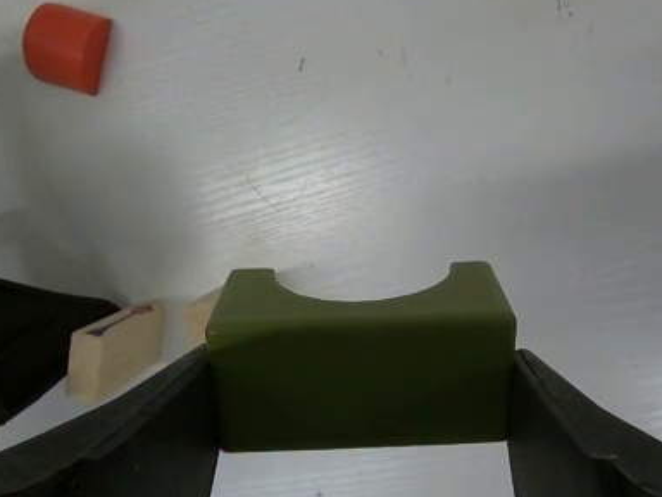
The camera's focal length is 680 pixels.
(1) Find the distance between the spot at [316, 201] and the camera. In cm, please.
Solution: 32.1
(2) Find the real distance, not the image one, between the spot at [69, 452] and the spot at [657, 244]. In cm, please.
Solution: 27.5
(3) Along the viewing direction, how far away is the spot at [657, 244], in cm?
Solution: 29.3
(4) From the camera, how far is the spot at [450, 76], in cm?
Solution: 30.2
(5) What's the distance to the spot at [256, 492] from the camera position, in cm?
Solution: 34.7
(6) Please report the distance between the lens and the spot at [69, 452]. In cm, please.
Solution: 8.8
